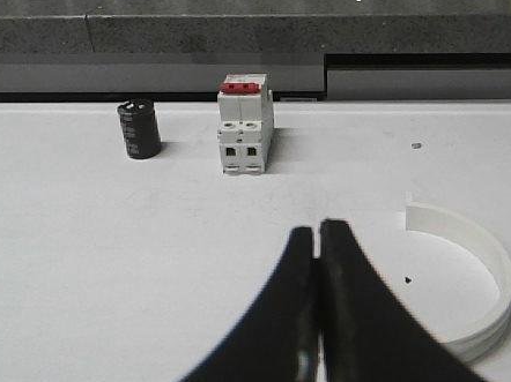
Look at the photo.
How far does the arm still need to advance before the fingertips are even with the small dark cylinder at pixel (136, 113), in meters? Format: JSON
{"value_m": 0.353}
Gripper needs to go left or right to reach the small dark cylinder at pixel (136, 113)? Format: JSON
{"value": "left"}
